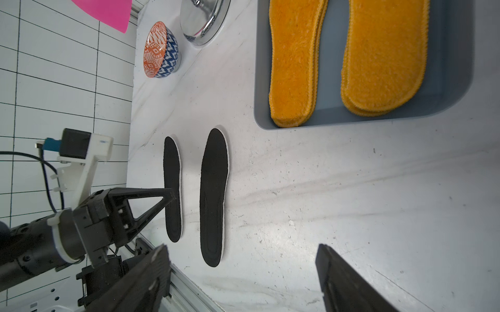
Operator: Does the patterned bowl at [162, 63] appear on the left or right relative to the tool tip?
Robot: Left, I think.
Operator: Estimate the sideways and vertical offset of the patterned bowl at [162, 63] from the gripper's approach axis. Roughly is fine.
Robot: Move the gripper 7 in to the left and 3 in up.
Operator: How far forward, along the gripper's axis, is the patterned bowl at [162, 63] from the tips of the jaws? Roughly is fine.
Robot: 14 in from the fingertips.
